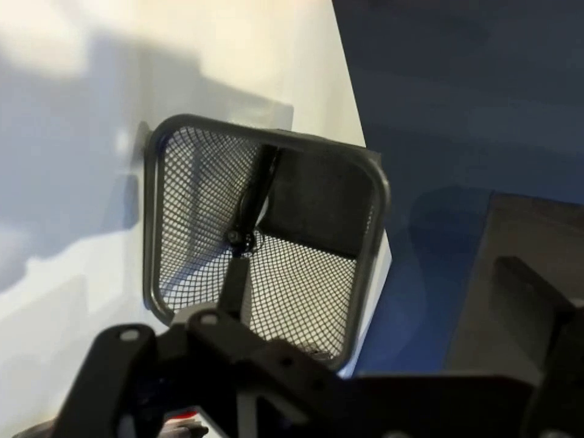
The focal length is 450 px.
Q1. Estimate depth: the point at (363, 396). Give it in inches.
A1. 3.1 in

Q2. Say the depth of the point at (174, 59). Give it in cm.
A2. 19.6 cm

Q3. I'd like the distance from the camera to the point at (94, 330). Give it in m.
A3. 0.196 m

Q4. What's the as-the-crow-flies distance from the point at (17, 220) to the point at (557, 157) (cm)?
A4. 85.2 cm

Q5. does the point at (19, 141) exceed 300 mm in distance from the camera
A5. No

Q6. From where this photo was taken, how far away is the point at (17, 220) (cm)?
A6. 15.2 cm

